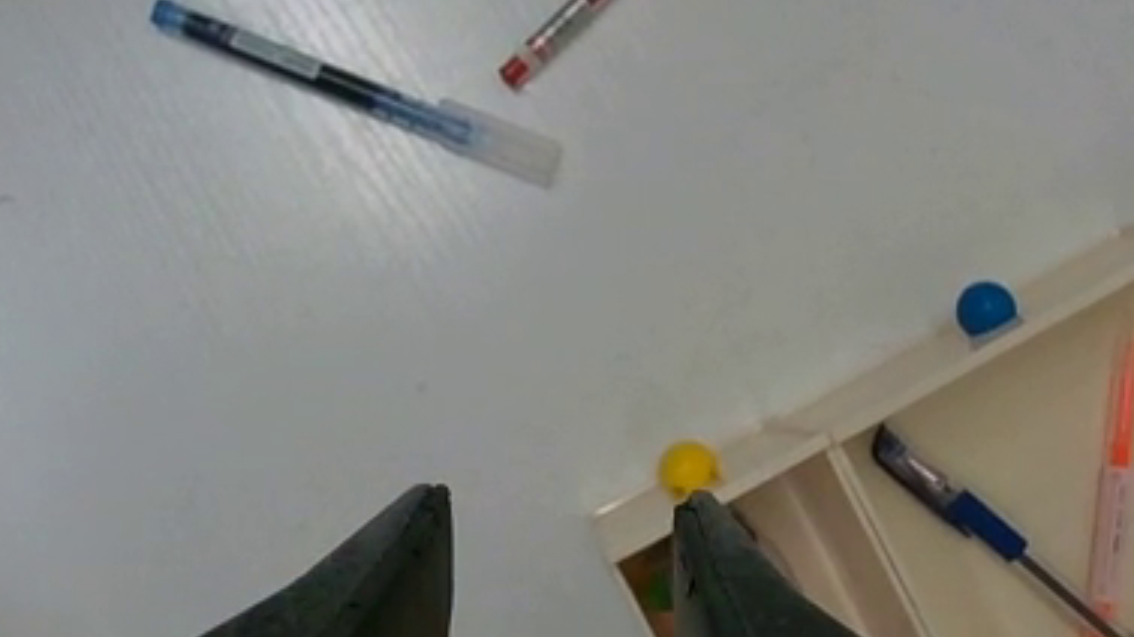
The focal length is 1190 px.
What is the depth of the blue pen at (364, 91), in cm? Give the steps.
True size ≈ 14.2 cm
Endpoints: (155, 11), (559, 167)
Size in the image = √((559 − 155)² + (167 − 11)²) = 433 px
Distance = focal length × true size / size in the image = 1190 × 14.2 / 433 = 39.0 cm
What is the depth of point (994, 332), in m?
0.366
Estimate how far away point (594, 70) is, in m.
0.406
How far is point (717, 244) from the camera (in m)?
0.412
